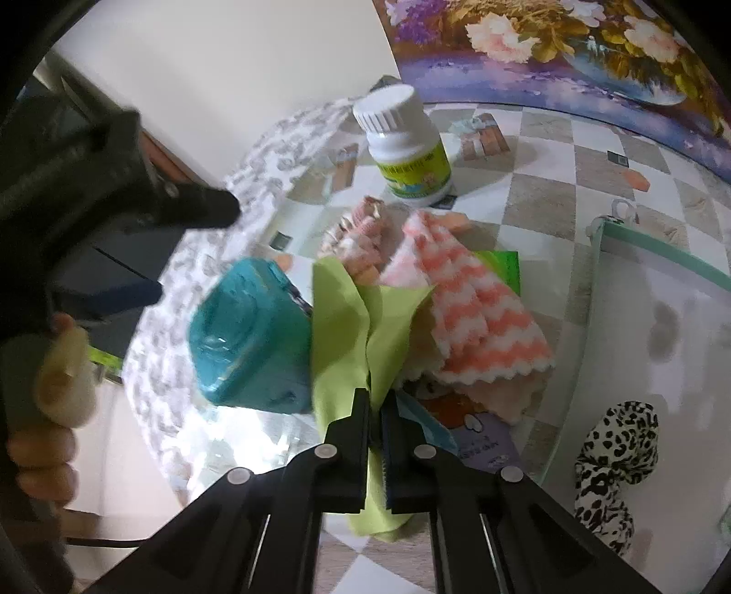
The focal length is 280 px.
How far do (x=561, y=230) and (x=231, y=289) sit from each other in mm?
233

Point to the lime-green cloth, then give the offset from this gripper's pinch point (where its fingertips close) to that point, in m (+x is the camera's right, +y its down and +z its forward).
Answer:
[347, 320], offset (-0.013, -0.037, 0.017)

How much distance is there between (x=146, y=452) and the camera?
0.930 feet

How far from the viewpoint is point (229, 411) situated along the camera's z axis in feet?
0.773

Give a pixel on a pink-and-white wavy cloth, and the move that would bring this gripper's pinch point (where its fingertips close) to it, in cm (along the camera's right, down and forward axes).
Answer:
[475,315], offset (5.1, -4.0, 0.3)

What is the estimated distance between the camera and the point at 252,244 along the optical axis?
0.320 m

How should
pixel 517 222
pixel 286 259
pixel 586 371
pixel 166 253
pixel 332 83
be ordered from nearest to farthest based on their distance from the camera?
pixel 586 371 < pixel 517 222 < pixel 286 259 < pixel 332 83 < pixel 166 253

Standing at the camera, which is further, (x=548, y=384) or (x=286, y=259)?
(x=286, y=259)

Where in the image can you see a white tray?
[663, 254]

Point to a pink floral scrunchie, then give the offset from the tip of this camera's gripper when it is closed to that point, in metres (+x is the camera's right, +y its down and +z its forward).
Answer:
[357,233], offset (-0.011, -0.105, 0.082)

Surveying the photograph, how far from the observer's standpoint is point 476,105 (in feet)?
0.859

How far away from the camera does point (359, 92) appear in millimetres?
401

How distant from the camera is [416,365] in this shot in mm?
128

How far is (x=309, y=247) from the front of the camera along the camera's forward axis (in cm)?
26.9

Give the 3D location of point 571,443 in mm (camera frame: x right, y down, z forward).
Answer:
(115, 70, 120)

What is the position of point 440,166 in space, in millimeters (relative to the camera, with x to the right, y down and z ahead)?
(55, -123, 193)

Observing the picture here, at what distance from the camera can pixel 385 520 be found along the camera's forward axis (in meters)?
0.121

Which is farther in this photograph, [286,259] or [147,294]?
[286,259]

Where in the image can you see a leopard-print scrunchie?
[617, 462]

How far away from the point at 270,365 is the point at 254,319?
26mm

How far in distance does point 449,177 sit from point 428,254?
11.2 cm

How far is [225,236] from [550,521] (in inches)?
17.79
